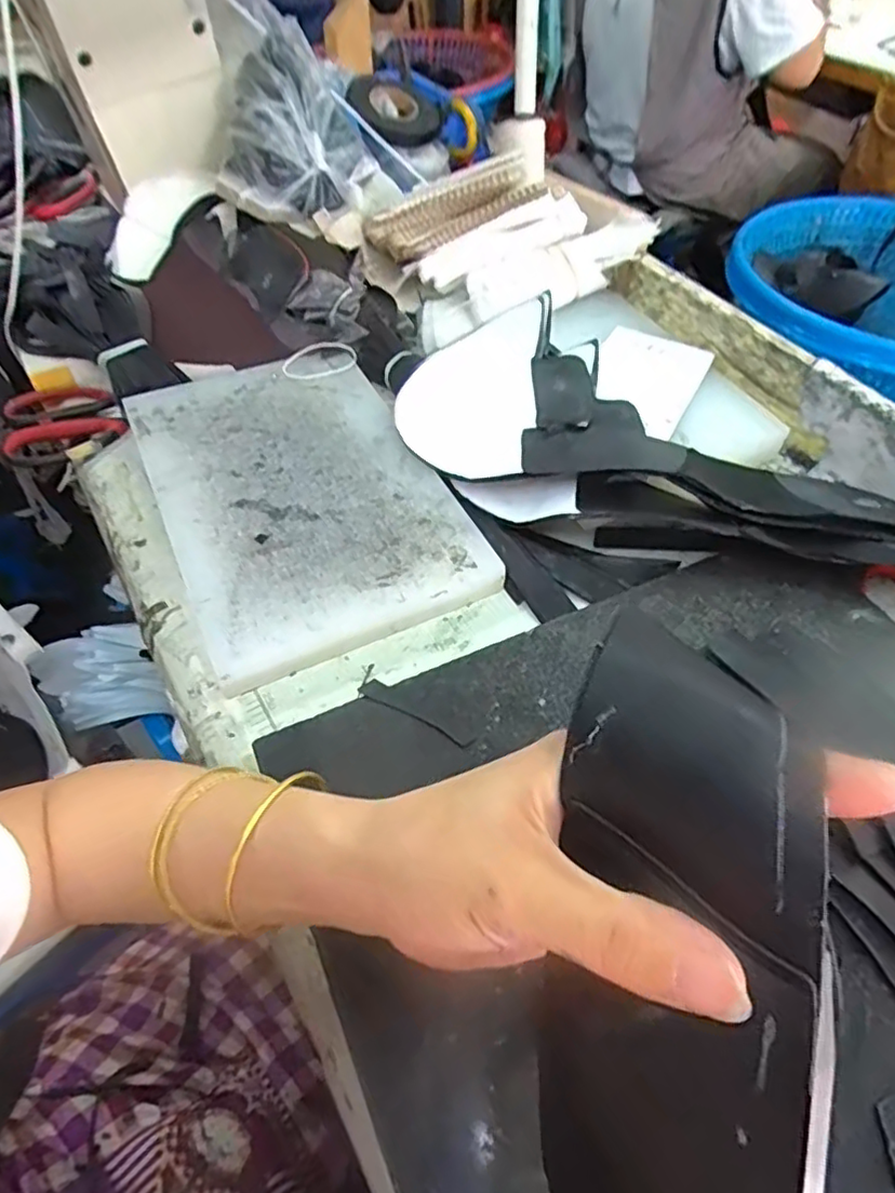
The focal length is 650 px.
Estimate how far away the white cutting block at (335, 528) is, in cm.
48.8
